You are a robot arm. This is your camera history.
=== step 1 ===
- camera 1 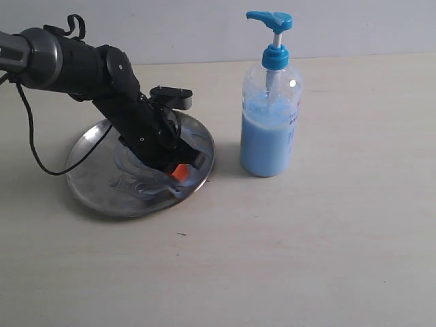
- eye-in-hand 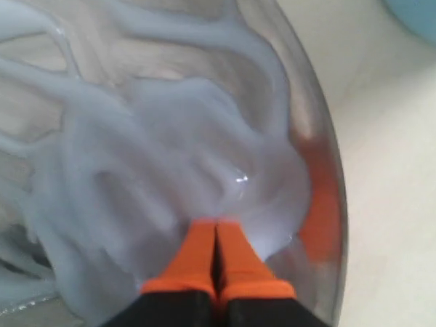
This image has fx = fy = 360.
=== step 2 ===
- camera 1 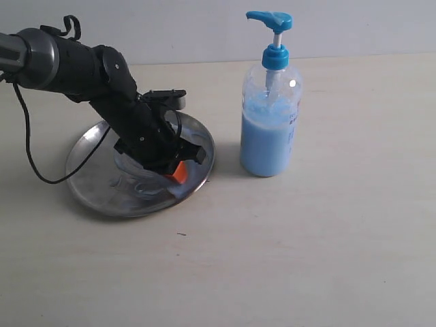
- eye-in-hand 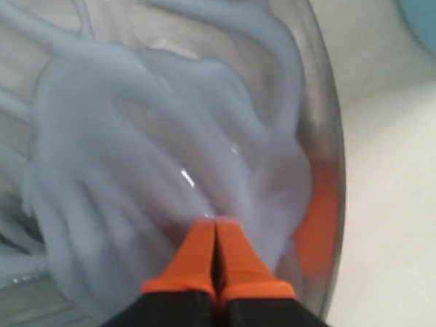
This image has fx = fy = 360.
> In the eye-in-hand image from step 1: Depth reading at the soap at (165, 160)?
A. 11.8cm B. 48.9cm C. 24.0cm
A.
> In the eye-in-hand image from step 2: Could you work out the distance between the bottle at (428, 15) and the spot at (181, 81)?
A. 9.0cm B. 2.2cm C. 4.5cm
A.
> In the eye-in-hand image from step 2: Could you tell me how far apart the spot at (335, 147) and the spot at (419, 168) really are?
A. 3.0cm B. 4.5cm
B.
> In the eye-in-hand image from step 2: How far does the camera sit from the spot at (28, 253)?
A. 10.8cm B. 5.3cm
A.
